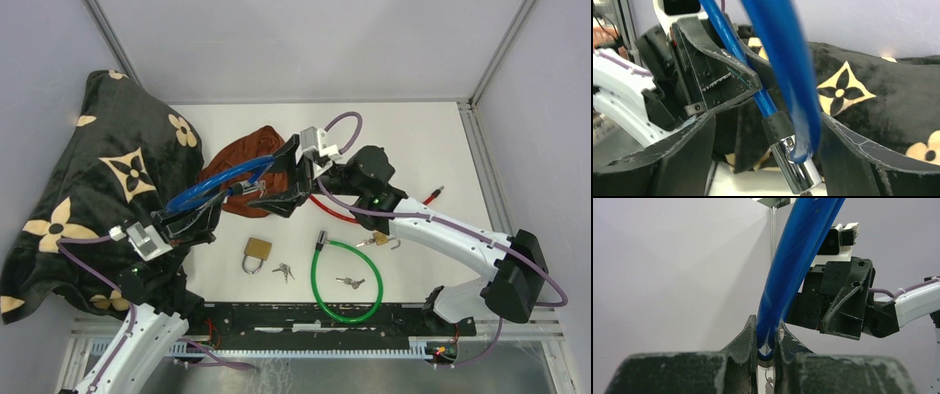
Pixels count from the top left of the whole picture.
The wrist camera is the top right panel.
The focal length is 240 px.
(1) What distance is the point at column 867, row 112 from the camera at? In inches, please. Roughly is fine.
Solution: The point at column 867, row 112 sits about 20 in away.
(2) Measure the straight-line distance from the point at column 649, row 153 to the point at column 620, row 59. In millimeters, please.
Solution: It comes to 415 mm.
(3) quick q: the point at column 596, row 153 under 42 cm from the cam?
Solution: No
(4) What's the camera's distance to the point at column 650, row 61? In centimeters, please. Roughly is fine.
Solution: The depth is 31 cm.
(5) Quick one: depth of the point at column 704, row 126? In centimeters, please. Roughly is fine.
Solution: 12 cm, roughly.
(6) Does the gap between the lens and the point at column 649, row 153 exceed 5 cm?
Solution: Yes
